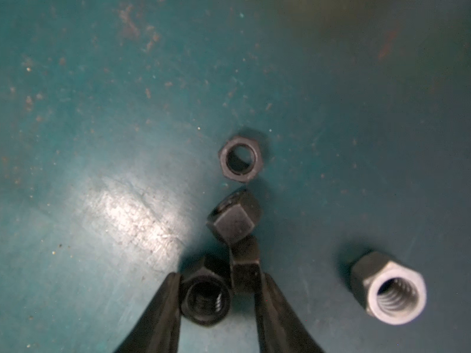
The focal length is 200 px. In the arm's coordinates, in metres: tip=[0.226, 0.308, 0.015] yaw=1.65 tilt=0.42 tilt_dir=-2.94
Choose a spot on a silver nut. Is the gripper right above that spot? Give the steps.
Silver nut: at (388, 293)
Spot straight below the gripper: (213, 286)
Error right in the picture ≈ 0.081 m
Error up in the picture ≈ -0.001 m
Picture right, in the arm's axes = (cos(yaw), sin(yaw)) = (cos(1.65), sin(1.65)) = (-0.079, 0.997)
Picture up, in the arm's axes = (-sin(yaw), cos(yaw)) = (-0.997, -0.079)
Move = error right × picture right + error up × picture up = 0.081 × (-0.079, 0.997) + (-0.001) × (-0.997, -0.079) = (-0.005, 0.081) m
Target = tip + move = (0.226, 0.308) + (-0.005, 0.081) = (0.221, 0.389) m
Length of the move = √((-0.005)² + 0.081²) = 0.081 m
Lined up (within 0.02 m)? 0.081 ≥ 0.02, so no
